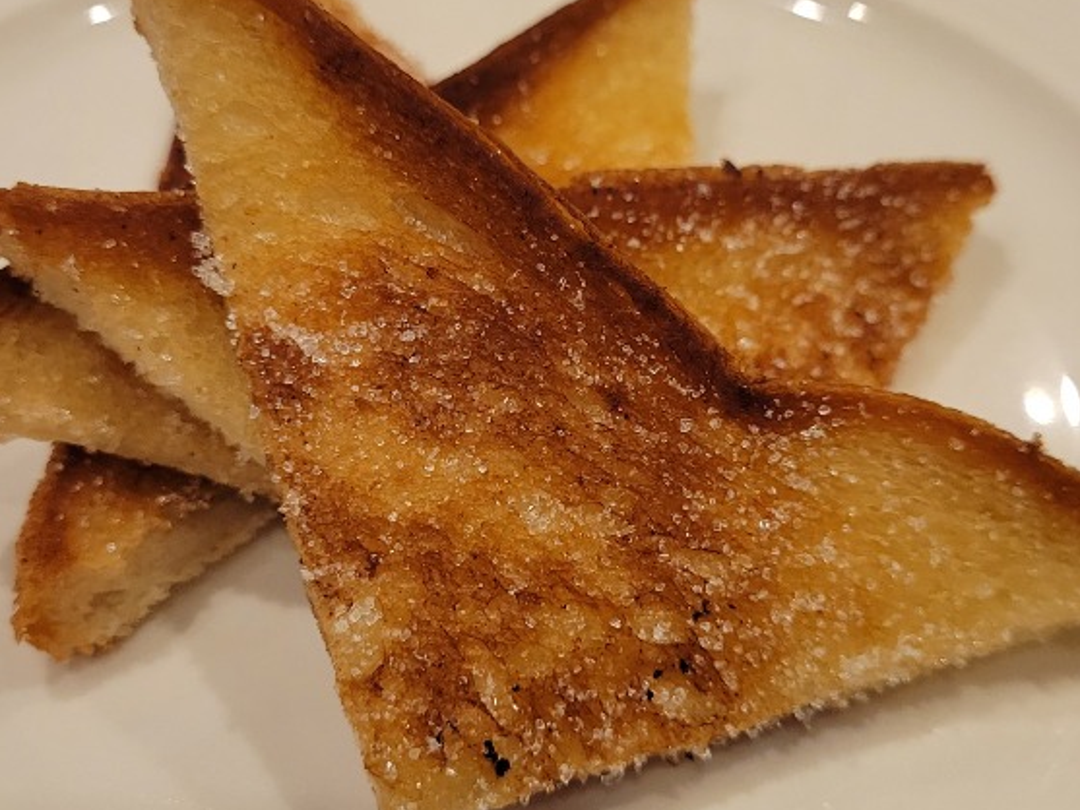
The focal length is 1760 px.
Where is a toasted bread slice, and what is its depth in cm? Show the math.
Position in the image: (572, 448)
Edge pixels: (132, 0), (927, 671)
Apparent span = sqrt((927 - 132)**2 + (671 - 0)**2) = 1040 px
Physical span ~ 10.2 cm
Depth = focal length * physical span / apparent span = 1760 * 10.2 / 1040 = 17.3 cm
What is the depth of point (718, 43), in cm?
23.6
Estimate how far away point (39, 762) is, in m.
0.17
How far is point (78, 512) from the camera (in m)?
0.18
